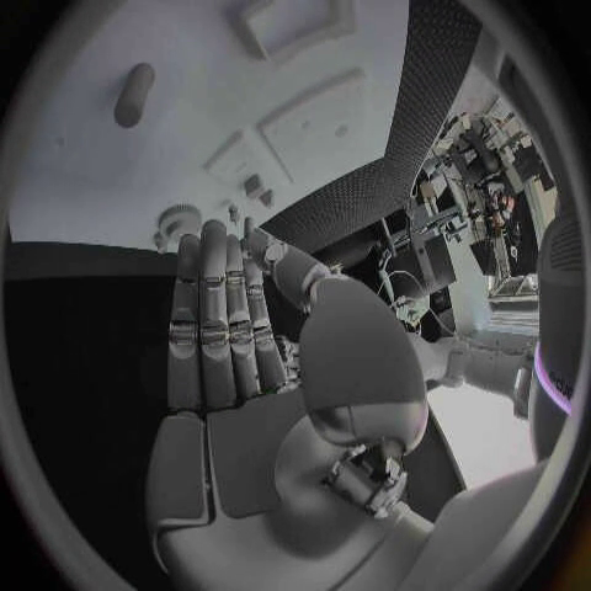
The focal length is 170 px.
Prompt: camera to point <404, 170> distance pls
(A) 7.9 centimeters
(B) 14.9 centimeters
(C) 28.1 centimeters
(D) 4.2 centimeters
Response: (C)

Prompt: For my depth test, please say which of point <233, 202> and point <166, 218> is the farther object.
(A) point <233, 202>
(B) point <166, 218>
Response: (A)

Prompt: Distance of point <287, 148> from the lens?
(A) 16.4 centimeters
(B) 33.7 centimeters
Response: (A)

Prompt: Which sits in front relative to the camera, point <172, 273> or point <200, 185>?
(A) point <200, 185>
(B) point <172, 273>
Response: (A)

